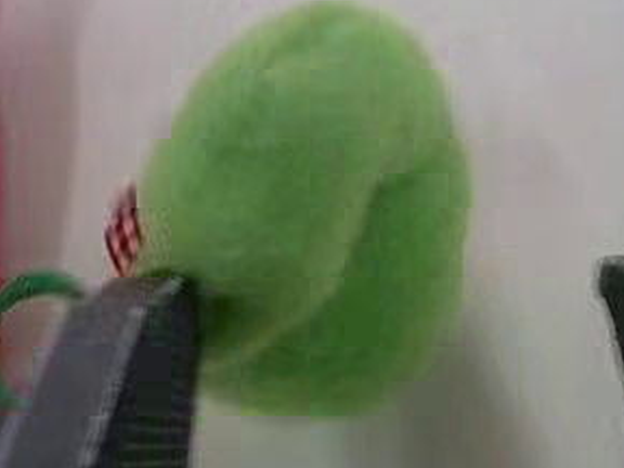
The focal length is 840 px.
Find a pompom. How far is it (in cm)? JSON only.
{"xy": [306, 211], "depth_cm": 9.8}
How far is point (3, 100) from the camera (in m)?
0.20
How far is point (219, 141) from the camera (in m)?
0.10
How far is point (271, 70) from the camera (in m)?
0.10
